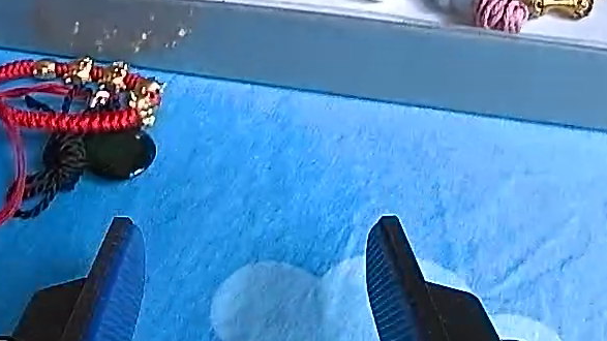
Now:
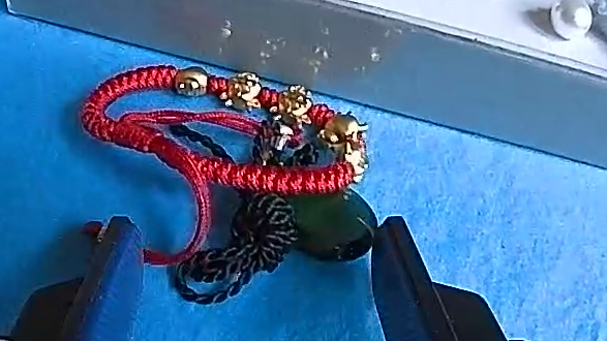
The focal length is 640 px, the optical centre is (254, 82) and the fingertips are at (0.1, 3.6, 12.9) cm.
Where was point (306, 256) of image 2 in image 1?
[98, 177]
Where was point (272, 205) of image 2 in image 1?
[65, 139]
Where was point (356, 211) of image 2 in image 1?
[146, 146]
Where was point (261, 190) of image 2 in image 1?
[58, 130]
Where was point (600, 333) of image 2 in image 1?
[352, 234]
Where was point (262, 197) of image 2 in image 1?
[60, 135]
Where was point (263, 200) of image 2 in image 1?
[60, 137]
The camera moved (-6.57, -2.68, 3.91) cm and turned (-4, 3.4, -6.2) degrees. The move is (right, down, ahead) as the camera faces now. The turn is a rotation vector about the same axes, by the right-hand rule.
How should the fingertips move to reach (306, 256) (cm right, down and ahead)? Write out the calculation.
Same point in image 1: (98, 177)
Lens distortion: small
Corrected for the turn = (98, 177) rotated by (4, -3.4, 6.2) degrees = (51, 113)
Disparity in x = 51 - 306 = -255 px
Pixels from centre = 51 - 254 = -203 px
Depth = (focal length · move right - pixels from centre · move ahead) / disparity = (640 · (-6.57) - (-203) · 3.91) / (-255) = (-4204.8 - (-793.73)) / (-255) = -3411.07 / (-255) = 13.4 cm
Right of the camera ≈ 1.1 cm
Down from the camera ≈ 3.8 cm
From the fingertips = (right, down, depth) - fingertips = (1.1, 3.8, 13.4) - (0.1, 3.6, 12.9) = (1.0, 0.2, 0.5) cm
If I closed now, would that point be between the fingertips? yes
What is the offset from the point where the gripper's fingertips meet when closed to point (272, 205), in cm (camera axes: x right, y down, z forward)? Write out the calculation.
Same point in image 1: (65, 139)
Lens distortion: small
Corrected for the turn = (65, 139) rotated by (4, -3.4, 6.2) degrees = (21, 72)
Disparity in x = 21 - 272 = -251 px
Pixels from centre = 21 - 254 = -233 px
Depth = (focal length · move right - pixels from centre · move ahead) / disparity = (640 · (-6.57) - (-233) · 3.91) / (-251) = (-4204.8 - (-911.03)) / (-251) = -3293.77 / (-251) = 13.1 cm
Right of the camera = (x - centre x) · depth / focal length = (272 - 254) · 13.1 / 640 = 0.4 cm
Down from the camera = (y - centre y) · depth / focal length = (205 - 82) · 13.1 / 640 = 2.5 cm
From the fingertips = (right, down, depth) - fingertips = (0.4, 2.5, 13.1) - (0.1, 3.6, 12.9) = (0.3, -1.1, 0.2) cm
If I closed now, would that point be between the fingertips? maybe
